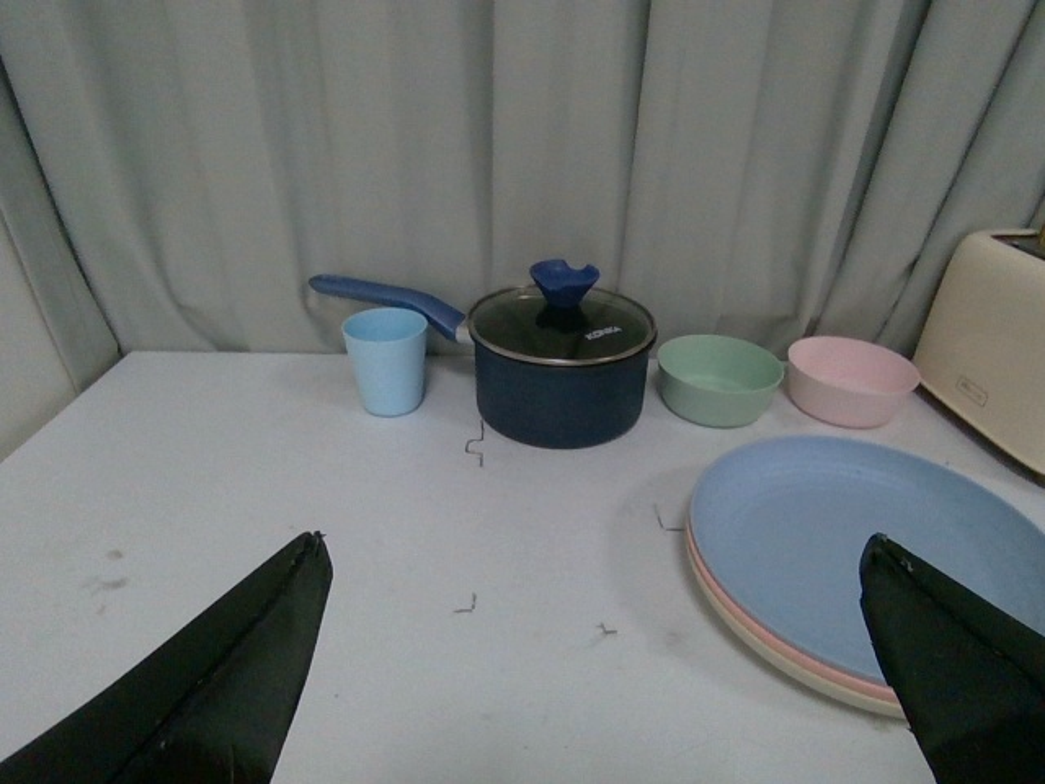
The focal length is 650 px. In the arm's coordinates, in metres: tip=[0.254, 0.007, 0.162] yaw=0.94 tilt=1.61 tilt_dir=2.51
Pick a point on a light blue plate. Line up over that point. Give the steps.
Light blue plate: pixel (786, 513)
Spot straight below the gripper: below the image
Offset right in the image ≈ 0.198 m
Offset up in the image ≈ 0.308 m
Image right, in the arm's axes = (cos(yaw), sin(yaw)) = (cos(0.94), sin(0.94)) = (0.590, 0.808)
Image up, in the arm's axes = (-sin(yaw), cos(yaw)) = (-0.808, 0.590)
Move = offset right × image right + offset up × image up = 0.198 × (0.590, 0.808) + 0.308 × (-0.808, 0.590) = (-0.132, 0.342) m
Goal = tip + move = (0.254, 0.007) + (-0.132, 0.342) = (0.122, 0.349) m
Distance to move = √((-0.132)² + 0.342²) = 0.367 m
Lined up to begin with (within 0.02 m)? 0.367 ≥ 0.02, so no
